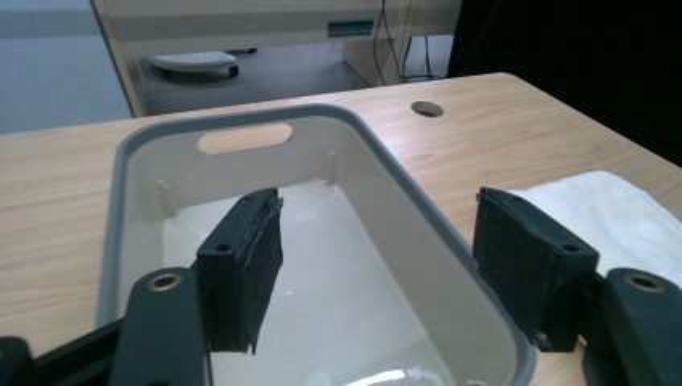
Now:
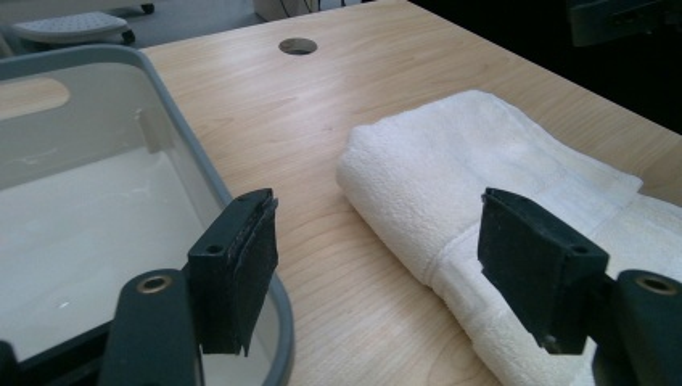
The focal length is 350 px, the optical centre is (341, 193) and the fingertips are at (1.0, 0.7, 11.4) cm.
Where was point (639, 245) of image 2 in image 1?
out of view
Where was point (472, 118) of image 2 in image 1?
[605, 195]
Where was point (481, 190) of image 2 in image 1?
[626, 259]
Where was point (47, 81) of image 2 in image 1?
[283, 126]
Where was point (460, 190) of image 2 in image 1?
[610, 256]
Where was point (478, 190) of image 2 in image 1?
[624, 258]
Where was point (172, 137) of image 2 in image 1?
[359, 175]
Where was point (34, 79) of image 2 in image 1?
[276, 124]
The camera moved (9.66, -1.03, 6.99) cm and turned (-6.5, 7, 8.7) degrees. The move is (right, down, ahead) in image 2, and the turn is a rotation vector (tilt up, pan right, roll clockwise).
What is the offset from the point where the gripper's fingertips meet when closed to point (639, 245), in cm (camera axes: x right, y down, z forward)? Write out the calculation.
Match in image 1: out of view, so can't triangulate
Depth by eye ≈ 21.0 cm
Right of the camera ≈ 18.1 cm
Down from the camera ≈ 3.2 cm
Offset = (right, down, depth) - fingertips = (18.1, 3.2, 21.0) - (1.0, 0.7, 11.4) = (17.1, 2.5, 9.6) cm
Between the fingers? no
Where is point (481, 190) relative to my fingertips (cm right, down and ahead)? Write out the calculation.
Match in image 1: (626, 259)
Lens distortion: small
Corrected for the turn = (626, 259) rotated by (6.5, -7, -8.7) degrees = (562, 178)
Shift in x = 562 - 481 = 81 px
Pixels from centre = 562 - 341 = 221 px
Depth = (focal length · move right - pixels from centre · move ahead) / shift = (350 · 9.66 - 221 · 6.99) / 81 = (3381 - 1544.79) / 81 = 1836.21 / 81 = 22.7 cm
Right of the camera = (x - centre x) · depth / focal length = (481 - 341) · 22.7 / 350 = 9.1 cm
Down from the camera = (y - centre y) · depth / focal length = (190 - 193) · 22.7 / 350 = -0.2 cm
Offset = (right, down, depth) - fingertips = (9.1, -0.2, 22.7) - (1.0, 0.7, 11.4) = (8.1, -0.9, 11.3) cm
Between the fingers? no
